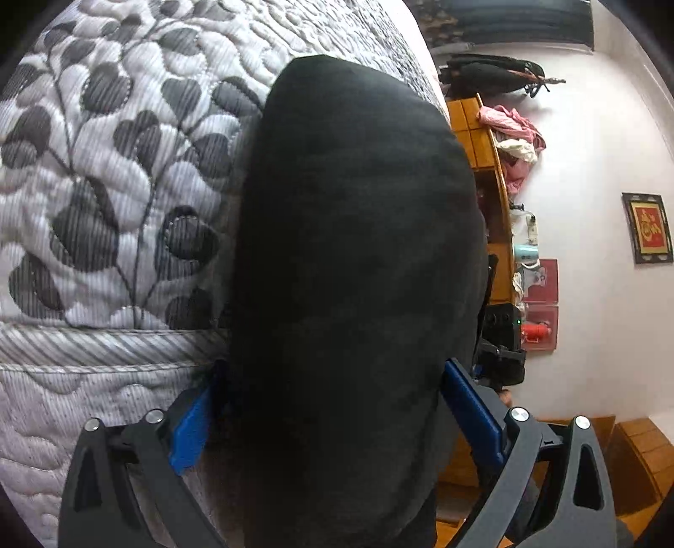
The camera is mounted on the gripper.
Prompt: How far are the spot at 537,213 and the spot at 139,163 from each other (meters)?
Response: ~2.654 m

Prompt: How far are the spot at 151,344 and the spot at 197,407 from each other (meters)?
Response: ~0.028 m

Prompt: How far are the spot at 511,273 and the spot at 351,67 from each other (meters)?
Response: ~1.954 m

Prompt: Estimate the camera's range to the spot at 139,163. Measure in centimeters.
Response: ~6.0 cm

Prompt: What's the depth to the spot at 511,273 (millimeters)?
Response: ~1563 mm

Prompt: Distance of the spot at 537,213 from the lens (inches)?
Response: ~70.0 in

